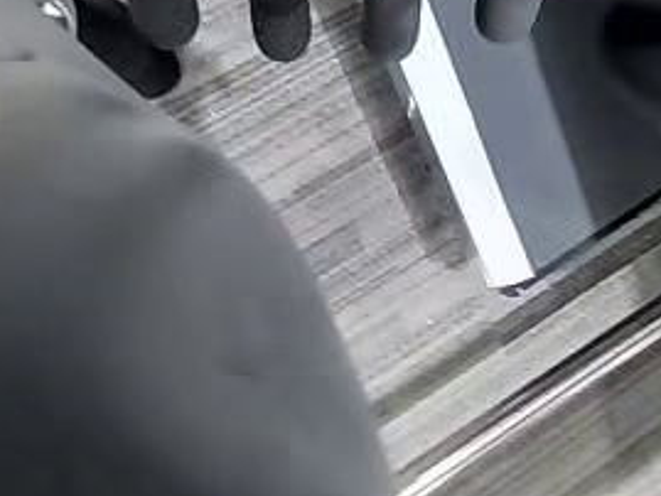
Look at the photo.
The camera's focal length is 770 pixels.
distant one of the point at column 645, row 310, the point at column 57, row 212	the point at column 645, row 310
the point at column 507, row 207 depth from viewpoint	585mm
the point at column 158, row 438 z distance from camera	90mm
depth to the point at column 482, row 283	773mm
